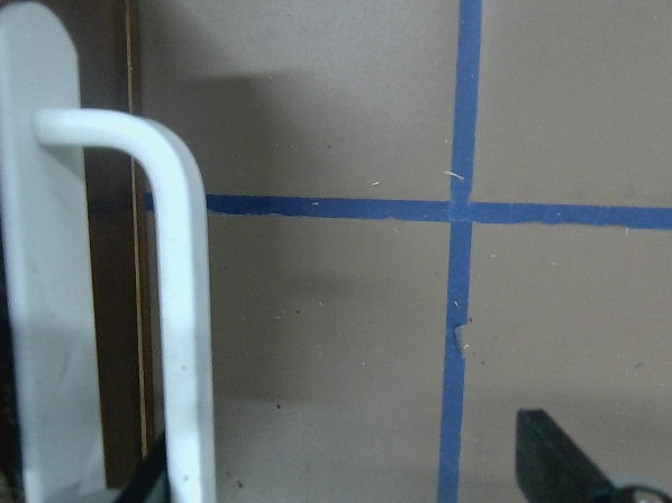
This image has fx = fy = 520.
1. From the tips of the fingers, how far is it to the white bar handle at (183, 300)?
about 68 millimeters
